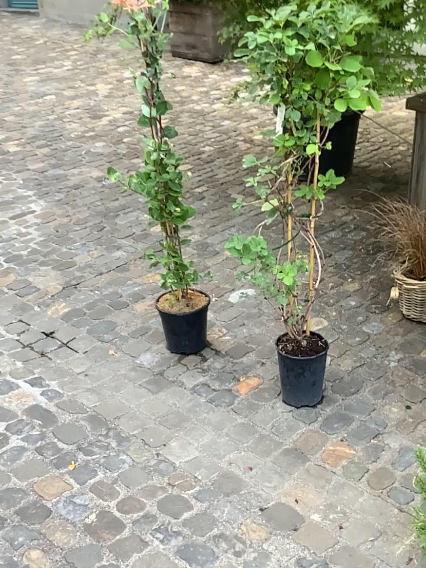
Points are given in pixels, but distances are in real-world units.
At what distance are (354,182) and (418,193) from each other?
1.30 metres

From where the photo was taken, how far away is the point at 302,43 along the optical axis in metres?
2.29

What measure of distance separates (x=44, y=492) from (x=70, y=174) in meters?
3.01

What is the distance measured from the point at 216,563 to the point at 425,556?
54 cm

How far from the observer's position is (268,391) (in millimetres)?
2798

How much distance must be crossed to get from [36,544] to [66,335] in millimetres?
1216

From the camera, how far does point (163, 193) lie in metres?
2.82

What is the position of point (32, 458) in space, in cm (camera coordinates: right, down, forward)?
(-56, 54, 247)

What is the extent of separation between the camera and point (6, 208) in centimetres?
455

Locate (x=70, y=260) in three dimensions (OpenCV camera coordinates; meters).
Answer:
(-0.69, -0.11, 3.91)

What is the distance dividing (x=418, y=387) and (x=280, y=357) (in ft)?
1.72

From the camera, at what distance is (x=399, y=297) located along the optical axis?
10.3ft

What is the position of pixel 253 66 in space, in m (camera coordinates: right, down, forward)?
(0.11, -0.61, 2.25)

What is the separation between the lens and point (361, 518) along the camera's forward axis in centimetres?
219

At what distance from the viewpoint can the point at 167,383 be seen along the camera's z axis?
2873 millimetres

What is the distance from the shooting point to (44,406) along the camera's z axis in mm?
2746

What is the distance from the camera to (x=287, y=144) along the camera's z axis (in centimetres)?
235
